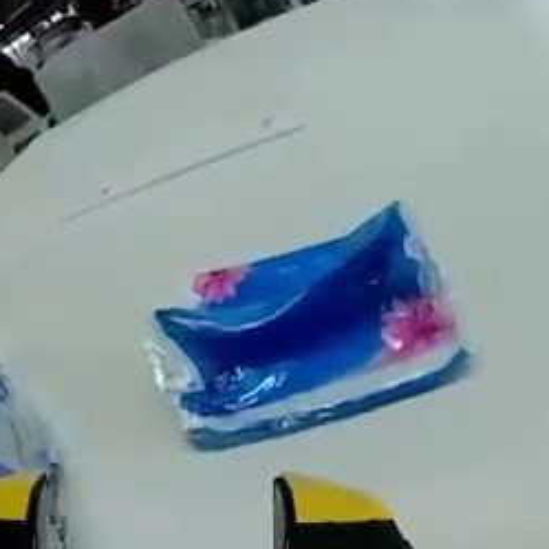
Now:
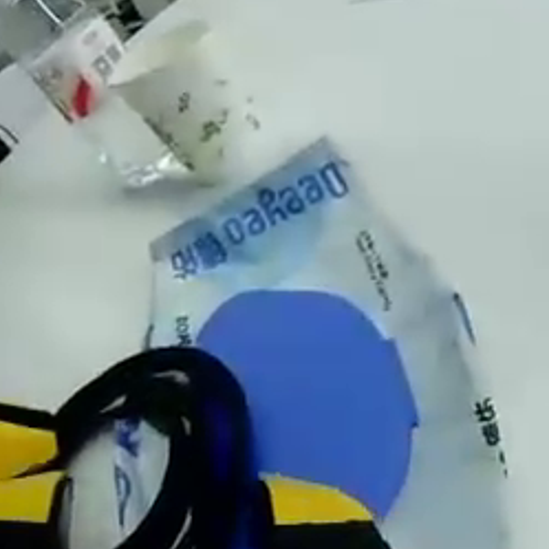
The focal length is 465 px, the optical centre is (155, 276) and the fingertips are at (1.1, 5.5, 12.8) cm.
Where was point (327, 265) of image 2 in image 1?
out of view
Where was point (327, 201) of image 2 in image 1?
out of view
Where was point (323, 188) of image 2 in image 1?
out of view
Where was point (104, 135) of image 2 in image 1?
out of view
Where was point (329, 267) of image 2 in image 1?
out of view
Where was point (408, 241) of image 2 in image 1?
[37, 420]
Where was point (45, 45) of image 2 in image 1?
out of view
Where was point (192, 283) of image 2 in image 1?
out of view
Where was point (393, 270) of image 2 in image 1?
[24, 441]
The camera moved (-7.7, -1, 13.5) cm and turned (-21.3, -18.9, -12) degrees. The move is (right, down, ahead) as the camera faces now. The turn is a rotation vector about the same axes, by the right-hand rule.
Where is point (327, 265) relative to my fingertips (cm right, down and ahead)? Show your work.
In image 1: out of view, so can't triangulate
Depth by eye ≈ 16.7 cm
Right of the camera ≈ 6.5 cm
Down from the camera ≈ -0.4 cm
From the fingertips = (right, down, depth) − fingertips = (6.5, -0.4, 16.7) − (1.1, 5.5, 12.8) = (5.4, -5.9, 3.9) cm
Between the fingers? no
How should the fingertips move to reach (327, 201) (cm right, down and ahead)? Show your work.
In image 1: out of view, so can't triangulate
Depth by eye ≈ 17.9 cm
Right of the camera ≈ 7.0 cm
Down from the camera ≈ -3.0 cm
From the fingertips = (right, down, depth) − fingertips = (7.0, -3.0, 17.9) − (1.1, 5.5, 12.8) = (5.9, -8.5, 5.1) cm
Between the fingers? no
